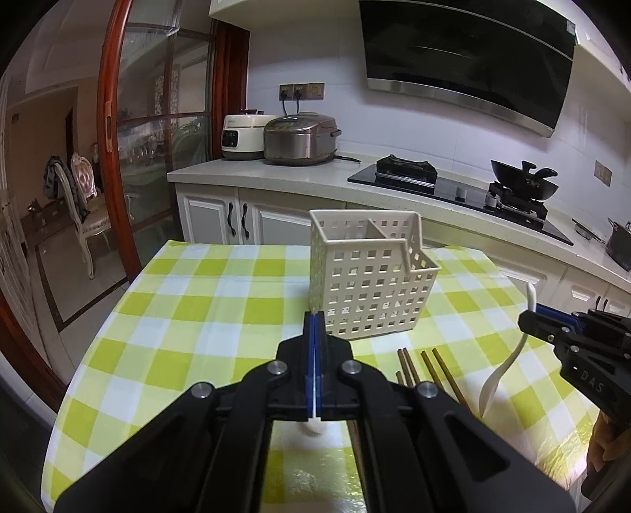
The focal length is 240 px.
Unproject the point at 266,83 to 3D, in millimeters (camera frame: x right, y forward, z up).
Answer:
(-272, 1095, 991)

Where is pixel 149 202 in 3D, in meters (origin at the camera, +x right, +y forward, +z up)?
(-0.812, 0.974, 0.282)

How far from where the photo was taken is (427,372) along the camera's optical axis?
25.6cm

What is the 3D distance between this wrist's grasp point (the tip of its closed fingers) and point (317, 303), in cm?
15.4

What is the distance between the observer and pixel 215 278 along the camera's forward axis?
1.331 ft

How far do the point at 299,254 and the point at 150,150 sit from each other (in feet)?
3.247

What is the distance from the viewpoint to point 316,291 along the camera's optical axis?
0.286m

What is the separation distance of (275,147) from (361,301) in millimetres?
790

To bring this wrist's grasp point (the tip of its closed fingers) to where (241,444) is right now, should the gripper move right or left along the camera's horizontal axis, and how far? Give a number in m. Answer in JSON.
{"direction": "left", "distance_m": 0.018}

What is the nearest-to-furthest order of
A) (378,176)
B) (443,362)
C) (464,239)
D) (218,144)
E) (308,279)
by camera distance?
(443,362), (308,279), (464,239), (378,176), (218,144)

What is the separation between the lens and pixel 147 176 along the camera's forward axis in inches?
36.02

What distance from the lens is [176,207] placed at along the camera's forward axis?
116.7 cm

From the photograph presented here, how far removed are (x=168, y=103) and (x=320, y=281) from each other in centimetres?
124.7

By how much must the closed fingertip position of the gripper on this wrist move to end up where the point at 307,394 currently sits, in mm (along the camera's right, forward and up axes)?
(-2, -58, -10)

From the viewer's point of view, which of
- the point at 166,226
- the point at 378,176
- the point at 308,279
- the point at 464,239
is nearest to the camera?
the point at 308,279

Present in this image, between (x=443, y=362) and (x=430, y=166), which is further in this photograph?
(x=430, y=166)

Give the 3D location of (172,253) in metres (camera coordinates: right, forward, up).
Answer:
(-0.312, 0.471, 0.014)

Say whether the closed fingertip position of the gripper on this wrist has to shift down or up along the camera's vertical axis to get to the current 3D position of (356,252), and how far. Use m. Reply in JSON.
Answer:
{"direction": "up", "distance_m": 0.041}

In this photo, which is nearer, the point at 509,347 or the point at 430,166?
the point at 509,347

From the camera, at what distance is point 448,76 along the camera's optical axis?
2.168 ft

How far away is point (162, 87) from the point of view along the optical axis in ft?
2.564

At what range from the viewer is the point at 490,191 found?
0.765m

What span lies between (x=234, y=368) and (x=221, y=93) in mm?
1454

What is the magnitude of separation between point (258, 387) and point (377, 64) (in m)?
1.126

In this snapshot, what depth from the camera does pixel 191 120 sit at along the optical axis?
3.490ft

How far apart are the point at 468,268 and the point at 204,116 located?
146.9 centimetres

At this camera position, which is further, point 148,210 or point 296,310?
point 148,210
